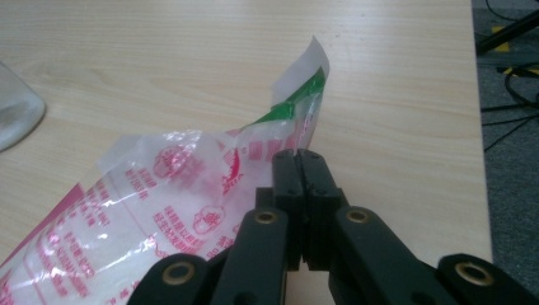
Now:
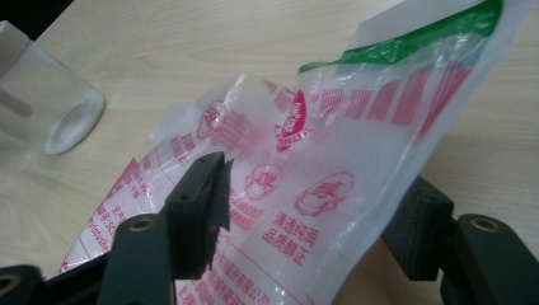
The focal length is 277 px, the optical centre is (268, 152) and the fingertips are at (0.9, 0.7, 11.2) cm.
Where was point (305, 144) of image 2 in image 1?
[239, 187]
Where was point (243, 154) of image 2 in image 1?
[195, 195]
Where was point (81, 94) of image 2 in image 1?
[17, 95]
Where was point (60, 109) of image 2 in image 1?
out of view
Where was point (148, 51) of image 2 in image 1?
[102, 65]
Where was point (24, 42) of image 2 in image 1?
out of view
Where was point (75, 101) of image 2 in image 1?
[8, 100]
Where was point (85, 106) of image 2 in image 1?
[21, 109]
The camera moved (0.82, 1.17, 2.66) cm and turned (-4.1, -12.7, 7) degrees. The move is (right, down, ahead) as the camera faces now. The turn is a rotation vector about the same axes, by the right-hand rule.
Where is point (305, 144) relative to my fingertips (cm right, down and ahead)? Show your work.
Match in image 1: (239, 187)
Lens distortion: small
Corrected for the turn = (239, 187) rotated by (4.1, 12.7, -7) degrees = (304, 167)
Disparity in y = 167 − 144 = 23 px
Pixels from centre = 167 − 152 = 15 px
Depth = (focal length × move down − pixels from centre × move ahead) ÷ disparity = (277 × 1.17 − 15 × 2.66) ÷ 23 = (324.09 − 39.9) ÷ 23 = 284.19 ÷ 23 = 12.4 cm
Right of the camera = (x − centre x) × depth ÷ focal length = (305 − 268) × 12.4 ÷ 277 = 1.7 cm
Down from the camera = (y − centre y) × depth ÷ focal length = (144 − 152) × 12.4 ÷ 277 = -0.4 cm
Offset = (right, down, depth) − fingertips = (1.7, -0.4, 12.4) − (0.9, 0.7, 11.2) = (0.8, -1.1, 1.2) cm
Is that point where the fingertips would close? maybe
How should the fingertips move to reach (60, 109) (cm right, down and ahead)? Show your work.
Match in image 1: out of view, so can't triangulate
Depth by eye ≈ 24.1 cm
Right of the camera ≈ -18.3 cm
Down from the camera ≈ -3.7 cm
Offset = (right, down, depth) − fingertips = (-18.3, -3.7, 24.1) − (0.9, 0.7, 11.2) = (-19.2, -4.4, 12.9) cm
Is that point where the fingertips would close? no
